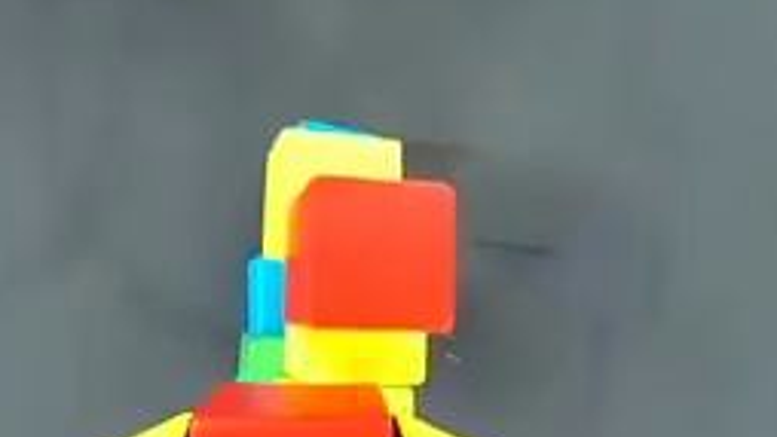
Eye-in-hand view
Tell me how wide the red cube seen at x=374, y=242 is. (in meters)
roughly 0.03m

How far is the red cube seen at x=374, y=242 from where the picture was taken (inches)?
roughly 5in

